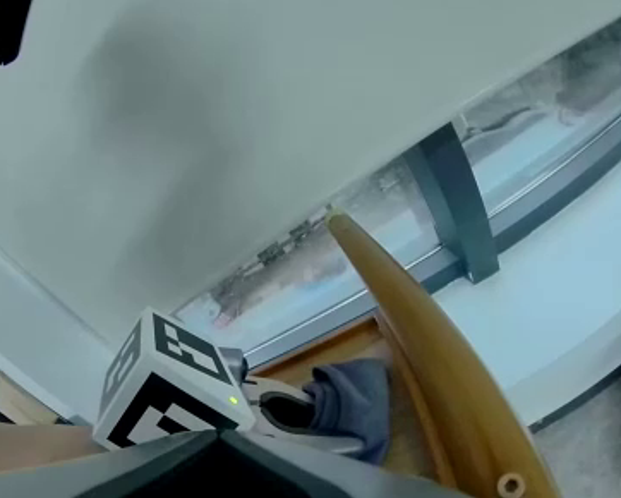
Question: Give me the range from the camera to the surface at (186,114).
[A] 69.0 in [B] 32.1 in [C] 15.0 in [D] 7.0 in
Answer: C

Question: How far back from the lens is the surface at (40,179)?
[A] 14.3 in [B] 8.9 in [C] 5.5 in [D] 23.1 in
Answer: A

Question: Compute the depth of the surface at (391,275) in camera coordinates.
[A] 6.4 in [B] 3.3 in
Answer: A

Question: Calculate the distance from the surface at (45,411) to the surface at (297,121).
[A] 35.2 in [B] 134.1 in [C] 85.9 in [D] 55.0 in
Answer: A

